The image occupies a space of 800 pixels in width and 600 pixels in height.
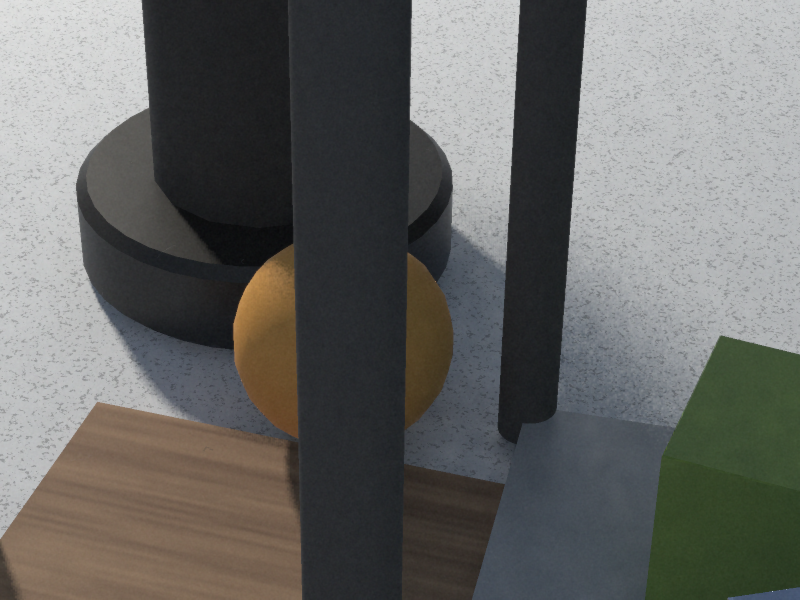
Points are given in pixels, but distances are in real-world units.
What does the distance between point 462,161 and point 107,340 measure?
0.18 metres

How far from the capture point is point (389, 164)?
296 mm

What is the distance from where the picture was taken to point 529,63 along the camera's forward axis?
0.54 m

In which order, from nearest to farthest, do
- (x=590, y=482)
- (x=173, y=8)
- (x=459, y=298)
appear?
(x=590, y=482) < (x=173, y=8) < (x=459, y=298)

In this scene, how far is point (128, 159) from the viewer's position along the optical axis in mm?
693

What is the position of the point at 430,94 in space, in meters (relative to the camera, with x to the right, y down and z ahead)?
(0.013, -0.087, 0.809)

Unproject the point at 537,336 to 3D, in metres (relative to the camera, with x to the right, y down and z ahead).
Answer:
(0.042, 0.011, 0.587)

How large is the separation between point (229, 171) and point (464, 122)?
0.17 m

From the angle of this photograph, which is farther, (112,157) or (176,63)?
(112,157)

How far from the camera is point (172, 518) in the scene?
0.58 meters

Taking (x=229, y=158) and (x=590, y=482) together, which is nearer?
(x=590, y=482)

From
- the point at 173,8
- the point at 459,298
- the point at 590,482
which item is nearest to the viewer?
the point at 590,482

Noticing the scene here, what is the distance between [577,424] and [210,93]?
16.2 cm

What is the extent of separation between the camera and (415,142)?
0.71 meters

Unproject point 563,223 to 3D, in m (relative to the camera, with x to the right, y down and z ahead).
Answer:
(0.049, -0.023, 0.567)

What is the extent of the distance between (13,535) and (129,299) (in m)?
0.11

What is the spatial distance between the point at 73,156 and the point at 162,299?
0.448 ft

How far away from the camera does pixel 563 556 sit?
1.824 feet

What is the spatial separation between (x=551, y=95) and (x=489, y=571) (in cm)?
13.8

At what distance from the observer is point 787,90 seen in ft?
2.67

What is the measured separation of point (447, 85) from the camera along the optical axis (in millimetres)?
815

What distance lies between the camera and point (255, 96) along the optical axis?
0.63 m
